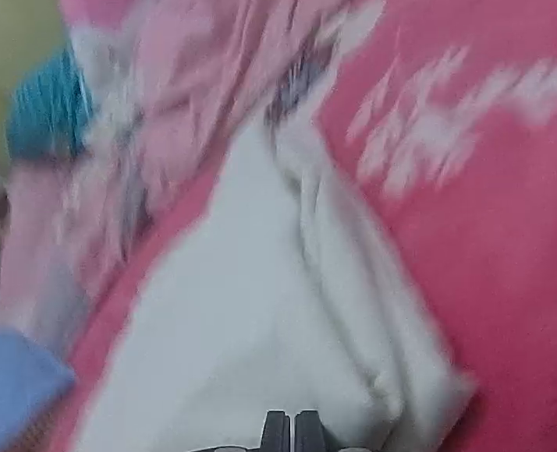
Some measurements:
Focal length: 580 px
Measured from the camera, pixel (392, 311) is 0.176 meters away.
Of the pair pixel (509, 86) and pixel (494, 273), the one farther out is pixel (509, 86).
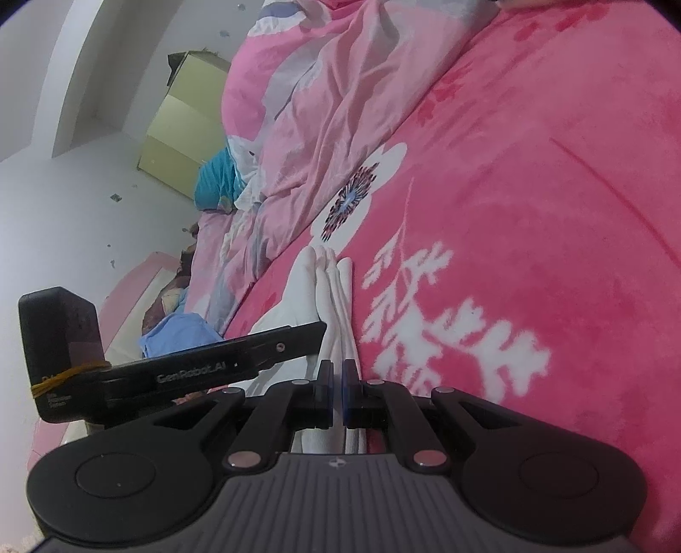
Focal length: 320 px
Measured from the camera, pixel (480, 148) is 0.187 meters away.
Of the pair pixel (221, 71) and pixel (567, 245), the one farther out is pixel (221, 71).
